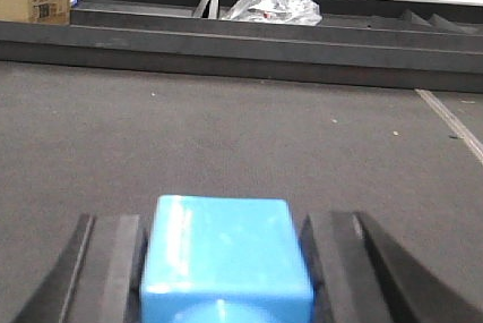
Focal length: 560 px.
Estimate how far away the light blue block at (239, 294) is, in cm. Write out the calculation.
True size ≈ 2.7 cm
Edges: (140, 294), (312, 294)
Apparent size = 312 - 140 = 172 px
Distance = focal length · true size / apparent size = 560 · 2.7 / 172 = 8.8 cm
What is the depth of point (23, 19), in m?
1.046
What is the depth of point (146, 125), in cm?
84.2
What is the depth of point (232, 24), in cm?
127.3
